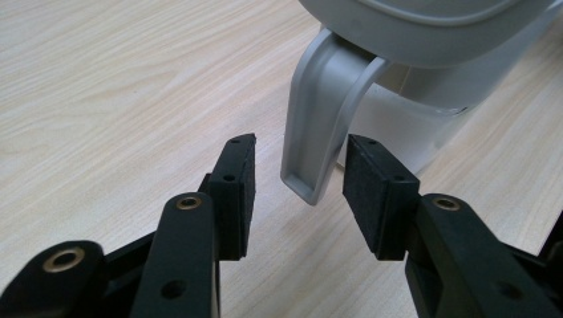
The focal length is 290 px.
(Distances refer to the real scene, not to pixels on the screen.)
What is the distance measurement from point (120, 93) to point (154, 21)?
89 mm

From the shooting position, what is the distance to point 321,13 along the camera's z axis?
81mm

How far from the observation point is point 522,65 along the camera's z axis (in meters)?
0.223

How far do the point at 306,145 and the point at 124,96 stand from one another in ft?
0.525

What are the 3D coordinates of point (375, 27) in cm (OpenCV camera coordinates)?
(2.4, -3.4, 7.3)

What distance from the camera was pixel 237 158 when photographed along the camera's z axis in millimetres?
91

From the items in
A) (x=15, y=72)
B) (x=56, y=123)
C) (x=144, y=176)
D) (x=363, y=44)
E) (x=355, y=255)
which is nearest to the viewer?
(x=363, y=44)

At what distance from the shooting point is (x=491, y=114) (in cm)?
19.4

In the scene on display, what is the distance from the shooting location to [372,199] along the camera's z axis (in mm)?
85

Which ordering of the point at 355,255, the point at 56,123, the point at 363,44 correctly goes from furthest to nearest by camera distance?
the point at 56,123, the point at 355,255, the point at 363,44

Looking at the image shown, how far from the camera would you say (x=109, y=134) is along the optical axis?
180 mm

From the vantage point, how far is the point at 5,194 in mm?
157

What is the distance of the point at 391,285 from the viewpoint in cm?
13.3

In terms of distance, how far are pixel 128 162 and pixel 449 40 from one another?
168 millimetres

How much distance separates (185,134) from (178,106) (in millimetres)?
26

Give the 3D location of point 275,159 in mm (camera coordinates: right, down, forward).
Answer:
(-4, 0, 172)

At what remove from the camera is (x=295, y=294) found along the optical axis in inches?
5.15

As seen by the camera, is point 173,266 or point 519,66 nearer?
point 173,266

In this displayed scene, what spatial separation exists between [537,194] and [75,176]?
0.860 feet

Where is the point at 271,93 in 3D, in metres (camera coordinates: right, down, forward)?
(-0.007, -0.046, 0.203)

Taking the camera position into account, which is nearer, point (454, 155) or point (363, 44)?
point (363, 44)

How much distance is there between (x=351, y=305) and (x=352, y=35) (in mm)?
112

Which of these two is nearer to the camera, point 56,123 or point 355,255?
point 355,255
